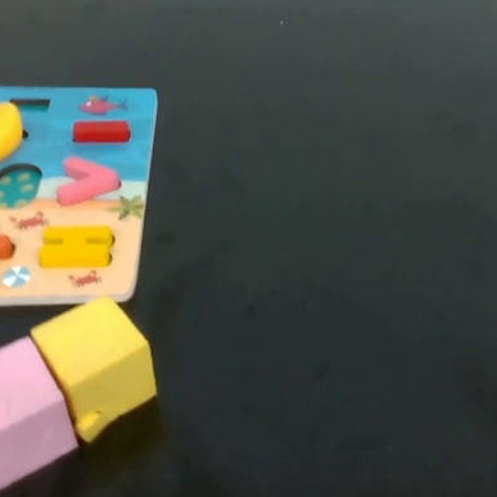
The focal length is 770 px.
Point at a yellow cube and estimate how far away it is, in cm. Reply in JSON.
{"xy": [96, 352], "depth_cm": 28.9}
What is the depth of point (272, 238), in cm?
38.3
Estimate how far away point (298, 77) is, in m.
0.490
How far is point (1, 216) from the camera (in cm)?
38.6
